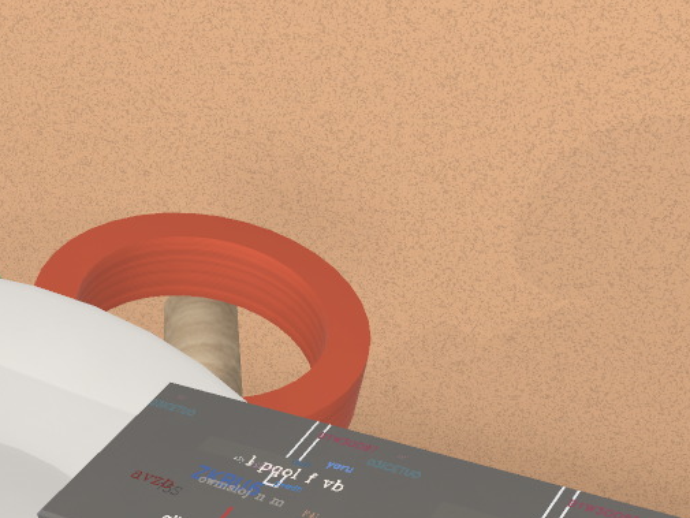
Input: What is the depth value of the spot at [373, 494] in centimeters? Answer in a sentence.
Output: It's about 30.6 cm away.
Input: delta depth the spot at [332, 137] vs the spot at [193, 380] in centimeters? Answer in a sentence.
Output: My estimate is 8.7 cm.
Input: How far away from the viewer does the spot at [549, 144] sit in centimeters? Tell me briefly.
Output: Roughly 49.1 cm from the viewpoint.
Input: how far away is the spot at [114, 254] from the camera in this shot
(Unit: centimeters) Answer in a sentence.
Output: Its depth is about 48.5 cm.
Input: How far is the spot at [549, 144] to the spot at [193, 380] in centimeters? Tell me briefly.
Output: Looks like 14.0 cm.
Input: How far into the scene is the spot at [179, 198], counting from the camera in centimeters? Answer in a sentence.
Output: It's roughly 55.5 cm from the lens.
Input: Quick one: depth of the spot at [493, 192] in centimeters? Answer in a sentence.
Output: Its depth is about 50.7 cm.
